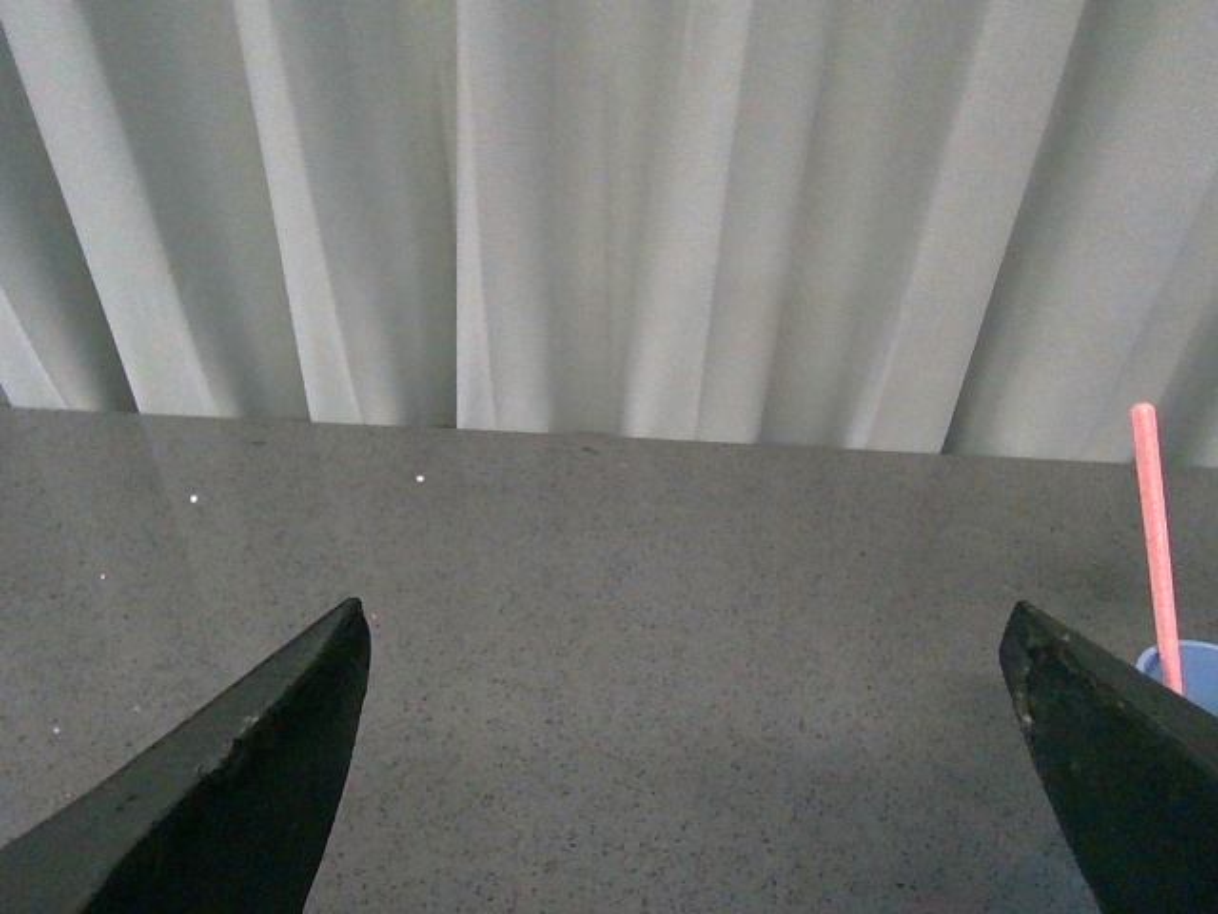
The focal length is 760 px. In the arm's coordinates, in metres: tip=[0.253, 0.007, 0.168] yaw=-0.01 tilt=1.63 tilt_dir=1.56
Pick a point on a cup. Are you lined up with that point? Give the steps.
Cup: at (1199, 655)
Where the gripper would land if it went straight down: below the picture
Error right in the picture ≈ 0.264 m
Error up in the picture ≈ 0.183 m
Picture right, in the arm's axes = (cos(yaw), sin(yaw)) = (cos(-0.01), sin(-0.01)) = (1.000, -0.010)
Picture up, in the arm's axes = (-sin(yaw), cos(yaw)) = (0.010, 1.000)
Move = error right × picture right + error up × picture up = 0.264 × (1.000, -0.010) + 0.183 × (0.010, 1.000) = (0.266, 0.180) m
New position = tip + move = (0.253, 0.007) + (0.266, 0.180) = (0.519, 0.187) m
Distance to move = √(0.266² + 0.180²) = 0.321 m
Lined up (within 0.02 m)? 0.321 ≥ 0.02, so no
